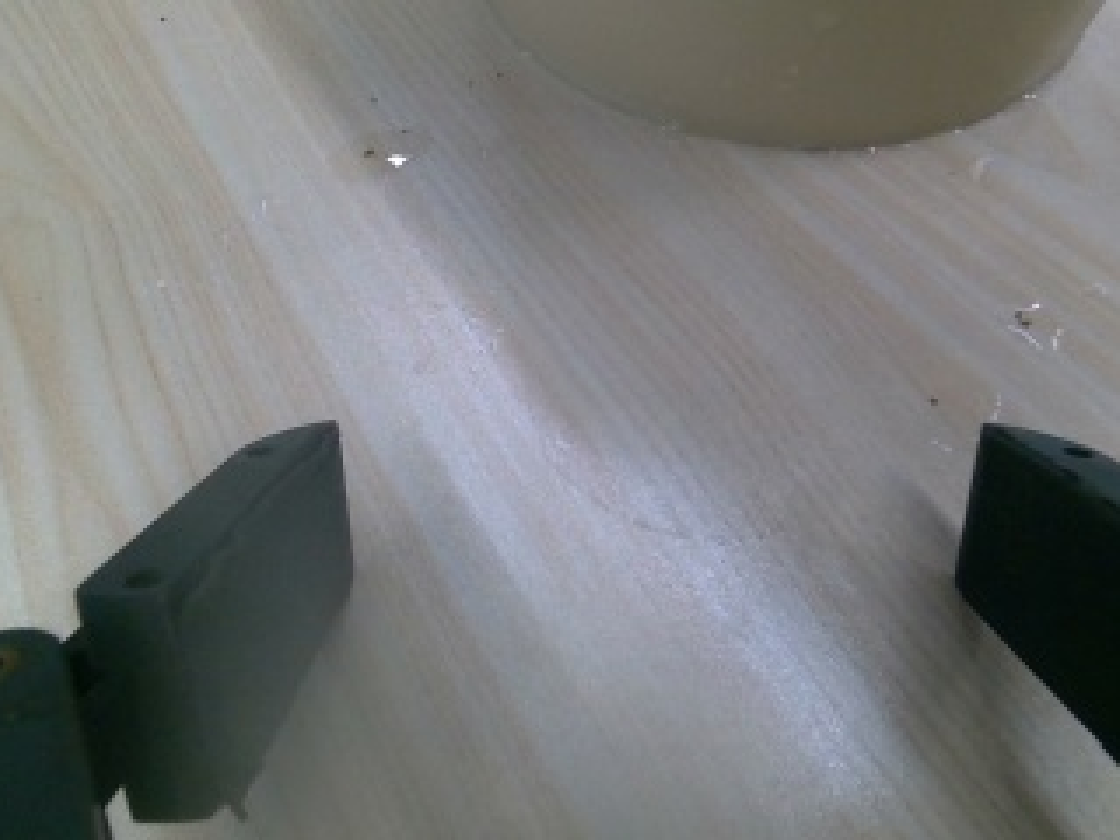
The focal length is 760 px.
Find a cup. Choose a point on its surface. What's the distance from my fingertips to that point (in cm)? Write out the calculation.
Where the fingertips would meet: pixel (646, 477), depth ≈ 11.2 cm
Cup: pixel (817, 75), depth ≈ 12.6 cm
Forward = object depth - fingertip depth = 12.6 - 11.2 = 1.4 cm
Right of the fingertips ≈ 3.0 cm
Down from the fingertips ≈ -6.6 cm
Distance = √(forward² + right² + down²) = √(1.4² + 3.0² + (-6.6)²) = 7.4 cm
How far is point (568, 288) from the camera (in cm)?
12.5
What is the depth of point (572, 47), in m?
0.142
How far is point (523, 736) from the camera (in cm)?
9.3
